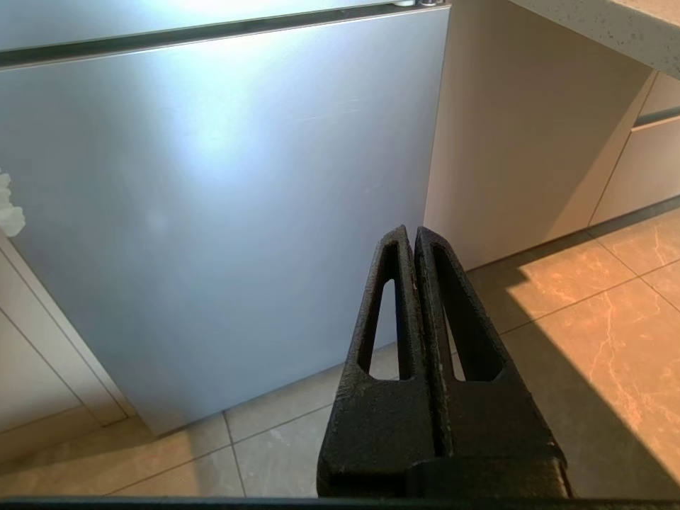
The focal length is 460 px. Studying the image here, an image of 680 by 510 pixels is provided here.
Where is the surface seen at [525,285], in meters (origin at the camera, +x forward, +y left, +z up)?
(1.211, -0.508, -0.083)

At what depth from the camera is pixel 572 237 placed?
1.323m

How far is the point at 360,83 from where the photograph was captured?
62.5 centimetres

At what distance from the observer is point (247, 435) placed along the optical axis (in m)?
0.976

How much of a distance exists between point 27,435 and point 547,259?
4.281 feet

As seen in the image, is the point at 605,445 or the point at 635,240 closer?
the point at 605,445

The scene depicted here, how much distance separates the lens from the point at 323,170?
69.4 cm

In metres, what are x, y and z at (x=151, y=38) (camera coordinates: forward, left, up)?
(0.512, 0.205, 0.237)

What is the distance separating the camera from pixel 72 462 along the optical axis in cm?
96.1

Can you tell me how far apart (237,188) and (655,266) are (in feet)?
3.919

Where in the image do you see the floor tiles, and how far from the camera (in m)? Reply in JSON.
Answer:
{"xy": [663, 319], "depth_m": 1.104}

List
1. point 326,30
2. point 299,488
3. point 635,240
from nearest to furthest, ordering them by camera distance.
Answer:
point 326,30
point 299,488
point 635,240

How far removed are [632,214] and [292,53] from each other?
1281mm

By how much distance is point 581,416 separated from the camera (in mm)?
949

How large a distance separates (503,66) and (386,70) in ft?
0.865

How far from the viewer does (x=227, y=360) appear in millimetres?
890

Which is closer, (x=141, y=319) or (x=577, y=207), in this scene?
(x=141, y=319)

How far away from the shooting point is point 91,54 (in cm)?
50.3
